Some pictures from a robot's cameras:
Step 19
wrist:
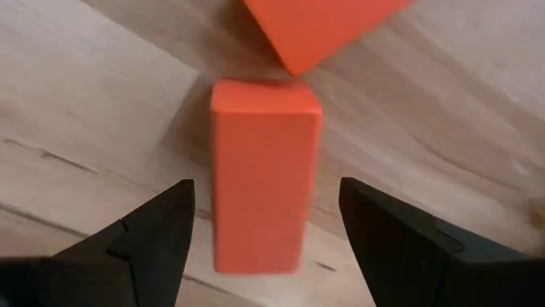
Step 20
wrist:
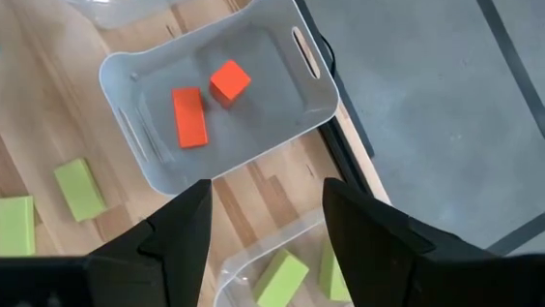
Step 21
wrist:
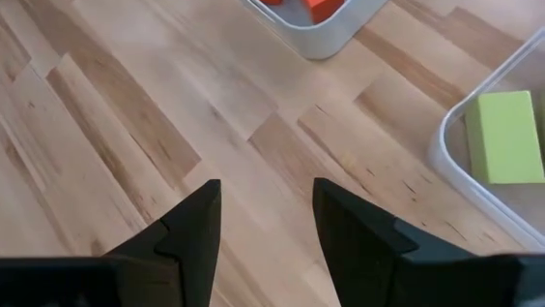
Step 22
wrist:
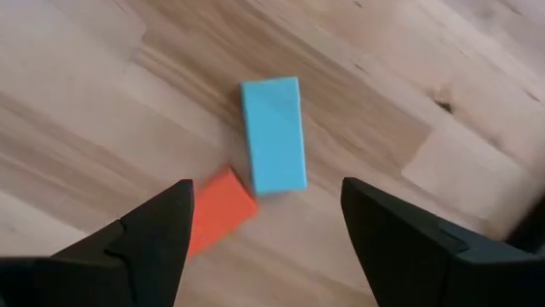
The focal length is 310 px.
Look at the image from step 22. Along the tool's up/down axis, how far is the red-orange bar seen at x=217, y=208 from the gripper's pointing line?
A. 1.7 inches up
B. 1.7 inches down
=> B
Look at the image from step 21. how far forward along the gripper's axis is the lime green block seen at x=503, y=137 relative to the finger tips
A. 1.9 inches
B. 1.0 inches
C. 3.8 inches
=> C
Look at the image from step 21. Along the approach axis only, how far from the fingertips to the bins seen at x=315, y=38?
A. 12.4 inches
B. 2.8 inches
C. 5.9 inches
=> C
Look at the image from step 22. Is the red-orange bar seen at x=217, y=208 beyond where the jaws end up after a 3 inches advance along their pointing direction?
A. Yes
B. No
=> B
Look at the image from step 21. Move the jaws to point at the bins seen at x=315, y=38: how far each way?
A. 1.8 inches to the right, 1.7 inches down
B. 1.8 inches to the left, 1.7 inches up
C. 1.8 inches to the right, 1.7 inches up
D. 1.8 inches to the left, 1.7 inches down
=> C
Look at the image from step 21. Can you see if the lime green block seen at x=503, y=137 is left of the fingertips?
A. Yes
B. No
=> B
